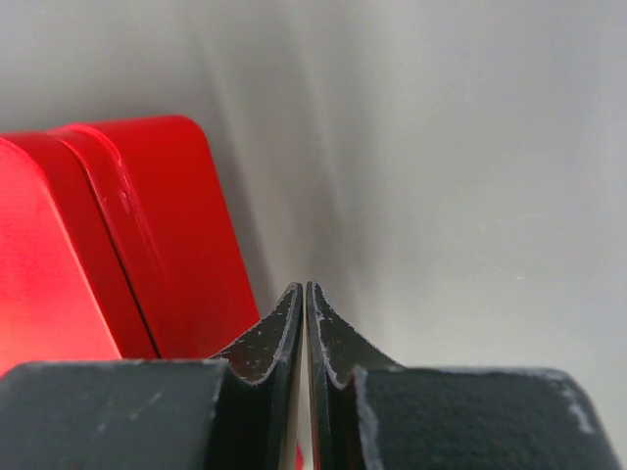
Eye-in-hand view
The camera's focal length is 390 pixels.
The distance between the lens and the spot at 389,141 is 14.4 cm.
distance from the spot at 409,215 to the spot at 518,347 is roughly 7.4 cm
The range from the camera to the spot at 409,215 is 15.2 cm.
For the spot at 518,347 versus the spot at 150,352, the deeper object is the spot at 518,347.
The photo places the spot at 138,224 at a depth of 11.4 cm.
